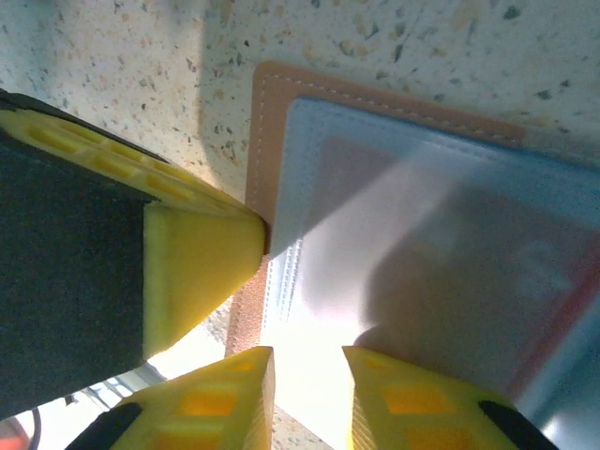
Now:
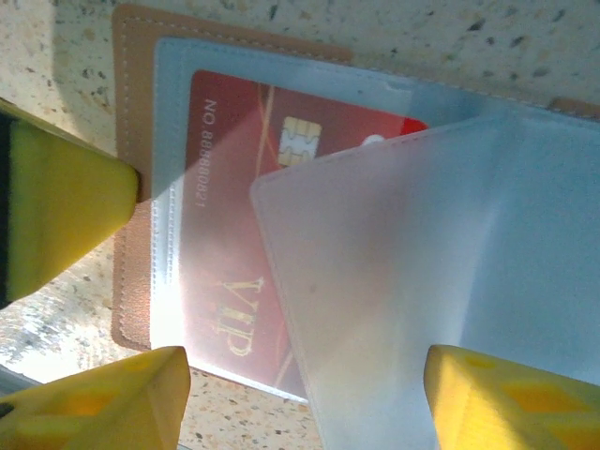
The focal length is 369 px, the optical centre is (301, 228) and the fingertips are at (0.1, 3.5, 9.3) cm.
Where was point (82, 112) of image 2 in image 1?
[214, 165]
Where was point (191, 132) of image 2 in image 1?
[314, 197]
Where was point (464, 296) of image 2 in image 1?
out of view
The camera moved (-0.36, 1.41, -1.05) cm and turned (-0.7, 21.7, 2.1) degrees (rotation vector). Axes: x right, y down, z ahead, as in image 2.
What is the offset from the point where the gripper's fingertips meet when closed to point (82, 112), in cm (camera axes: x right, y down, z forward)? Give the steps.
Same point in image 1: (214, 165)
Lens distortion: small
Without the rotation = (214, 165) rotated by (0.7, -21.7, -2.1) degrees = (39, 155)
Parallax in x = 39 − 82 = -43 px
Pixels from centre = 39 − 301 = -262 px
Depth = (focal length × move right − pixels from centre × move ahead) / parallax = (369 × (-0.36) − (-262) × (-1.05)) / (-43) = (-132.84 − 275.1) / (-43) = -407.94 / (-43) = 9.5 cm
Right of the camera = (x − centre x) × depth / focal length = (82 − 301) × 9.5 / 369 = -5.6 cm
Down from the camera = (y − centre y) × depth / focal length = (112 − 228) × 9.5 / 369 = -3.0 cm
From the fingertips = (right, down, depth) − fingertips = (-5.6, -3.0, 9.5) − (0.1, 3.5, 9.3) = (-5.7, -6.5, 0.2) cm
Between the fingers? no
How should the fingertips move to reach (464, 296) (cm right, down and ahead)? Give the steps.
Same point in image 1: out of view, so can't triangulate
Depth ≈ 9.2 cm
Right of the camera = (x − centre x) × depth / focal length = (464 − 301) × 9.2 / 369 = 4.1 cm
Down from the camera = (y − centre y) × depth / focal length = (296 − 228) × 9.2 / 369 = 1.7 cm
From the fingertips = (right, down, depth) − fingertips = (4.1, 1.7, 9.2) − (0.1, 3.5, 9.3) = (4.0, -1.8, -0.1) cm
Between the fingers? maybe
